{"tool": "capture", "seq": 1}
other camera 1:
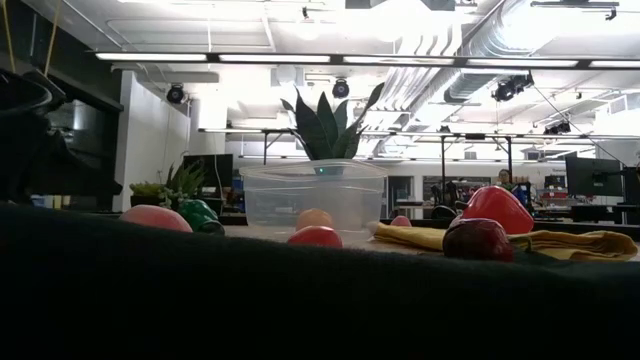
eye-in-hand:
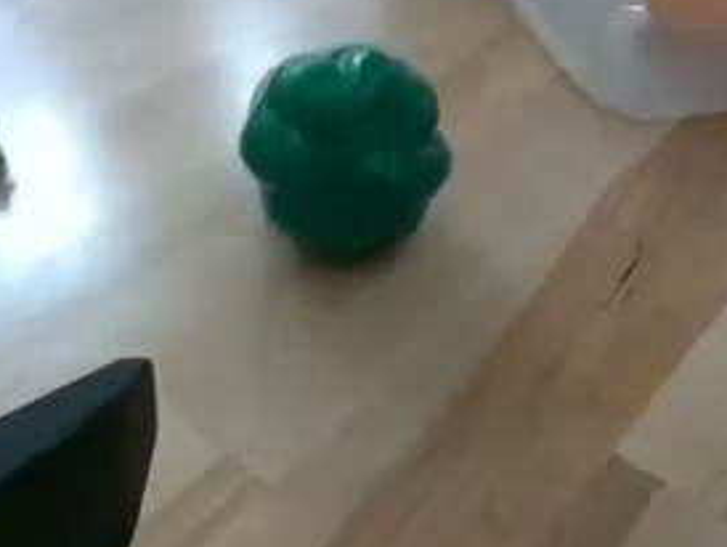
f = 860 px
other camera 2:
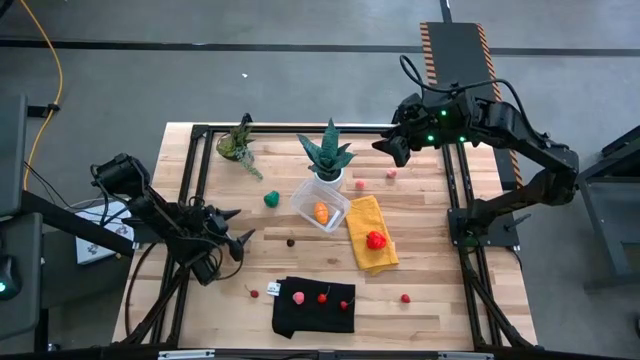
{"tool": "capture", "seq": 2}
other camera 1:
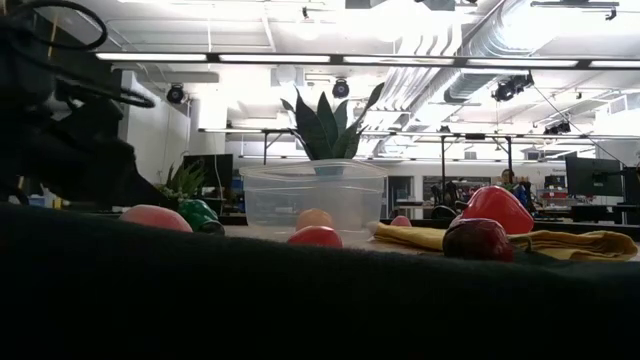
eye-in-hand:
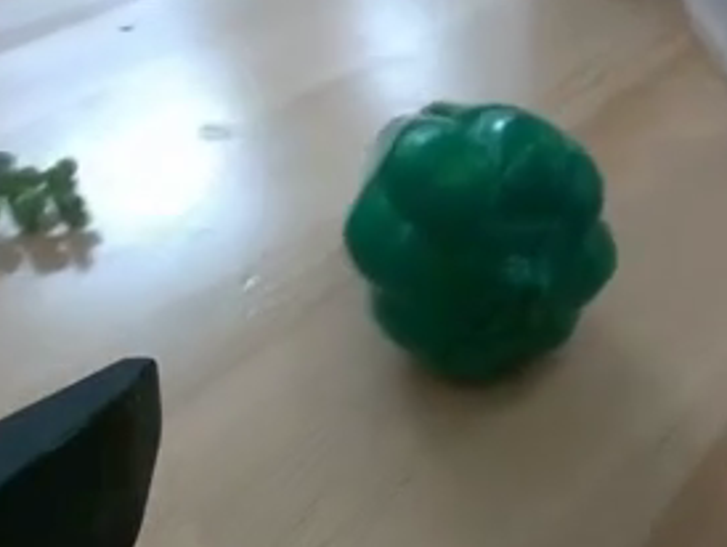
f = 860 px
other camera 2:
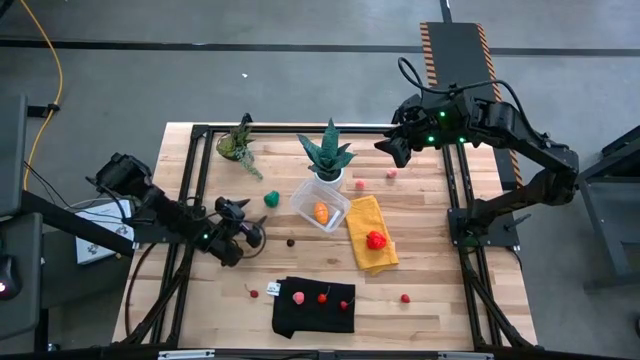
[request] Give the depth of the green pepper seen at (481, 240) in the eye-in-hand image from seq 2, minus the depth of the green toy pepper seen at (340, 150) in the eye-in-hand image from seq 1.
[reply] -1.7 inches
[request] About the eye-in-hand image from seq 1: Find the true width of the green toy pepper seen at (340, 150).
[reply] 1.7 inches
